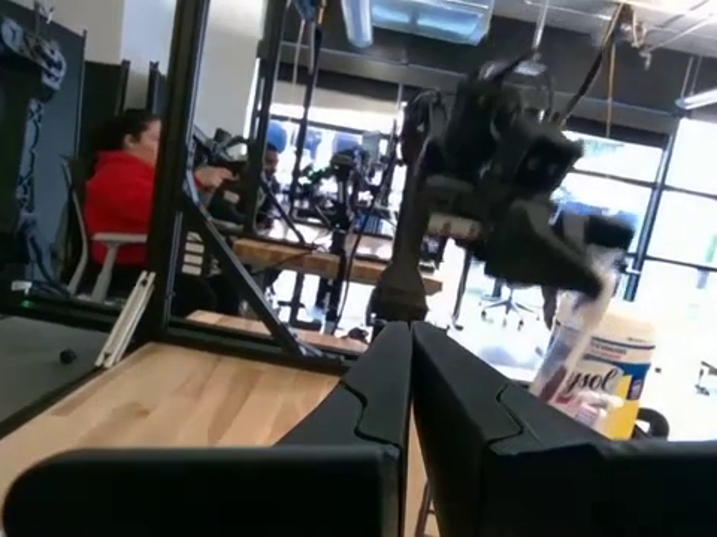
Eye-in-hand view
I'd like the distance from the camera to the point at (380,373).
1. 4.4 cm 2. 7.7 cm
2
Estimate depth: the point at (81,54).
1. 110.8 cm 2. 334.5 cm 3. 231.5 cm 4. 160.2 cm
2
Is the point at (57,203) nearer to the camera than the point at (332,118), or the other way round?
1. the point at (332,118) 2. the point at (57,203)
2
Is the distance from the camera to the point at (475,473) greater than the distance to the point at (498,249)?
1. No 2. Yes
1
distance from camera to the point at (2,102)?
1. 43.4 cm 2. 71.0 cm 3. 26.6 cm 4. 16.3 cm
2
